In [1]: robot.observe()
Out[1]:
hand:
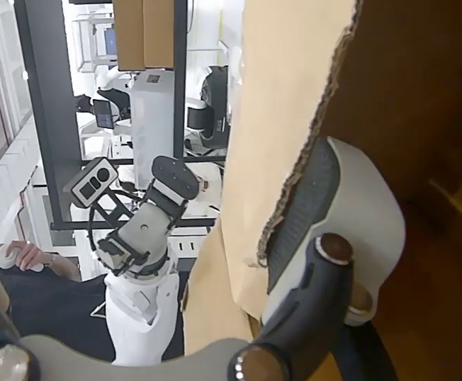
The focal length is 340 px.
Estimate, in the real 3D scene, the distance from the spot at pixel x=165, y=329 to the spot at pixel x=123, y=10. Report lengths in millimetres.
547
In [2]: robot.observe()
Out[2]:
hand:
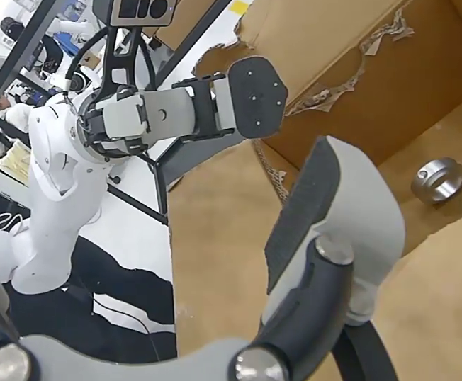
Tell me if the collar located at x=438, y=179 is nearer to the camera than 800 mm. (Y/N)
Y
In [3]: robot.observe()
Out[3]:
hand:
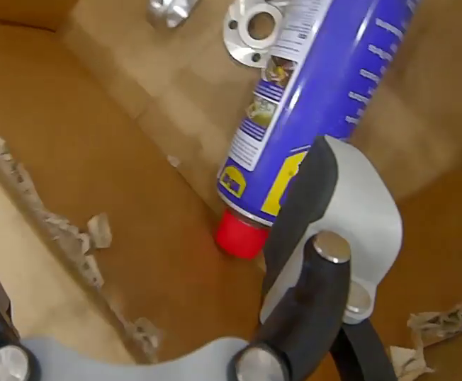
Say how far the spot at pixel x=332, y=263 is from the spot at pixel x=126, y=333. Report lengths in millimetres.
121
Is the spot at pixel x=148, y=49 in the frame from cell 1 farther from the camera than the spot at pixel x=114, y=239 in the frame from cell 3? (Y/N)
Y
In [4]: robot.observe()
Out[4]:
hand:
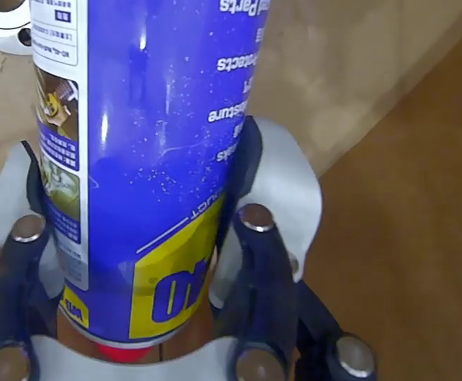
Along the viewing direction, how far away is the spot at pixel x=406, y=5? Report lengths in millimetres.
140
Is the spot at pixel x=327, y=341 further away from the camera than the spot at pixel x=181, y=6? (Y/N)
Y
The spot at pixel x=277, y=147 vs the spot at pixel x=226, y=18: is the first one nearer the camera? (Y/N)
N
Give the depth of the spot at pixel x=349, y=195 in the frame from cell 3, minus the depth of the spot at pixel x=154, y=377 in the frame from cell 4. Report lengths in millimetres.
26
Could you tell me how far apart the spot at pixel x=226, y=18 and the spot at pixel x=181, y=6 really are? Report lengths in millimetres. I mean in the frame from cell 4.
12
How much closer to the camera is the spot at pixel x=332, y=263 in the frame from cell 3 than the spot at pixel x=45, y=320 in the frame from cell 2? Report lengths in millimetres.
836
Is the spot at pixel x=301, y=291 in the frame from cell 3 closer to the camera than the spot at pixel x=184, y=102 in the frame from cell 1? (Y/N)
Y
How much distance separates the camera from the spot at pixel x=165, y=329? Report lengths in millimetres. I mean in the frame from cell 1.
530
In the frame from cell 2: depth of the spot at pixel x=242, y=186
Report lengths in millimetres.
378
